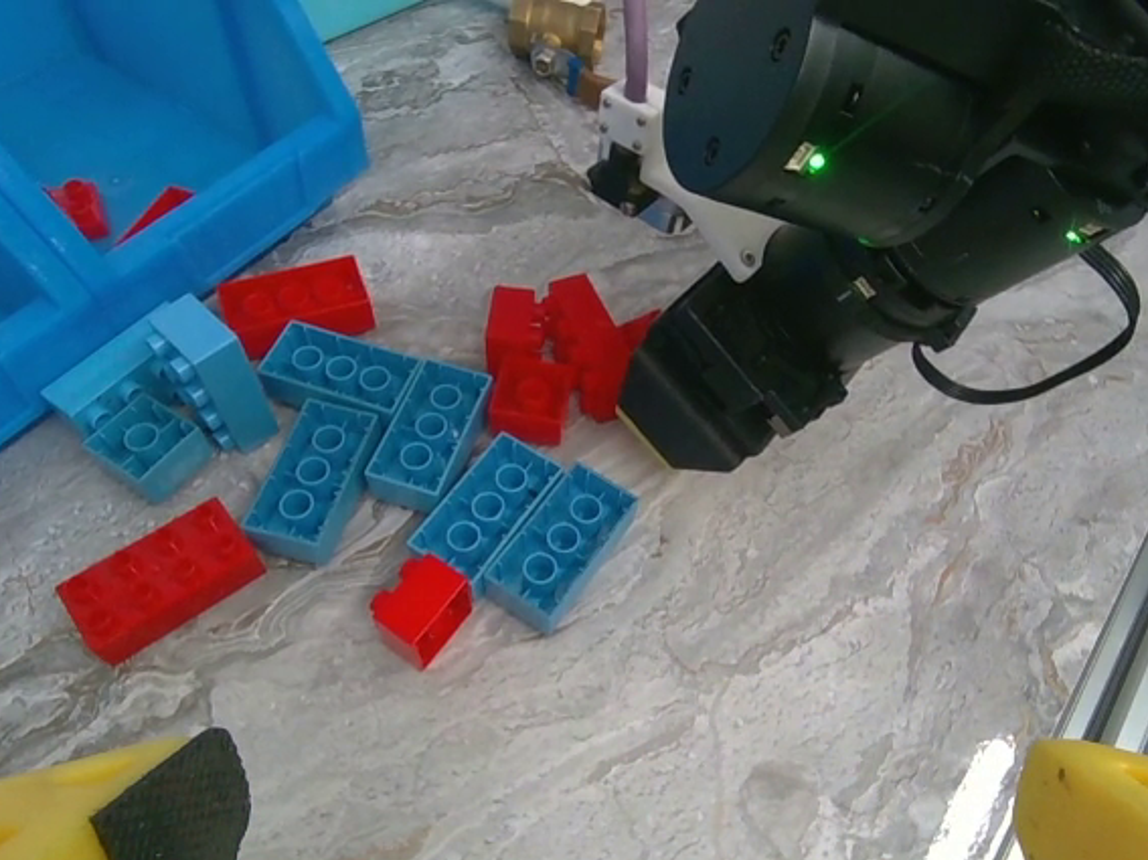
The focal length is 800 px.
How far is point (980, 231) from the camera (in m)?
0.212
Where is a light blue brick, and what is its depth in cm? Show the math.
Position in the image: (310, 494)
Edge pixels: (281, 553), (351, 409)
Apparent span = √((351 − 281)² + (553 − 409)²) = 160 px
Actual span ≈ 6.7 cm
Distance = focal length × actual span ÷ apparent span = 800 × 6.7 ÷ 160 = 33.5 cm
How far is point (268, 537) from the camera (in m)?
0.307
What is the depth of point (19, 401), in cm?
31.0
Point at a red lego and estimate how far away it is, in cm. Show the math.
Position in the image: (167, 577)
Edge pixels: (138, 541), (185, 622)
Apparent span = √((185 − 138)² + (622 − 541)²) = 94 px
Actual span ≈ 3.5 cm
Distance = focal length × actual span ÷ apparent span = 800 × 3.5 ÷ 94 = 29.8 cm
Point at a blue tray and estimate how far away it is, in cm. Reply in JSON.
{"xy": [217, 100], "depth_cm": 42.4}
